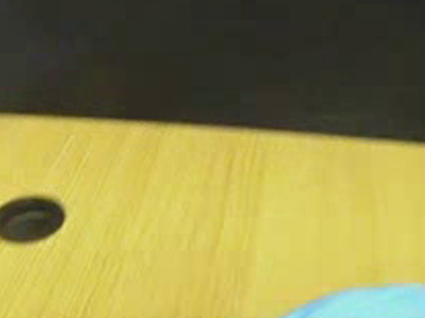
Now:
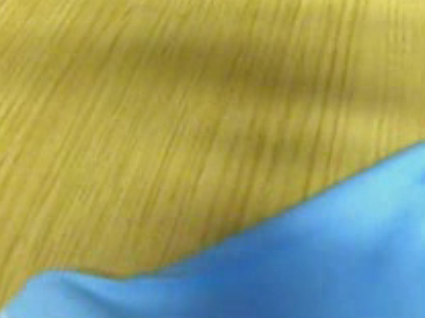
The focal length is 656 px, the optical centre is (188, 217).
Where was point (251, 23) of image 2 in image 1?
[192, 256]
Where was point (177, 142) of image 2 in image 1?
out of view
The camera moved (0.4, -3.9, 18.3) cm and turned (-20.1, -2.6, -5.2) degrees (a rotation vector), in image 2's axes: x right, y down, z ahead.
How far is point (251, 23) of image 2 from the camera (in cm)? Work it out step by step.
Same point in image 1: (192, 256)
Lens distortion: too large to triangulate
Depth by eye: about 21.8 cm
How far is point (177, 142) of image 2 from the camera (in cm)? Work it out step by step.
Same point in image 1: out of view, so can't triangulate
Depth by eye: about 19.2 cm
